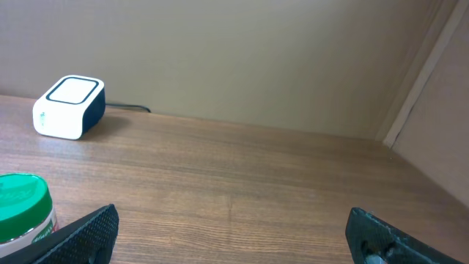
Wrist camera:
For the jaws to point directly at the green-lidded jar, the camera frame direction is down.
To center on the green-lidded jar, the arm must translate left.
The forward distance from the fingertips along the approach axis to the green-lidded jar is 8.0 cm.
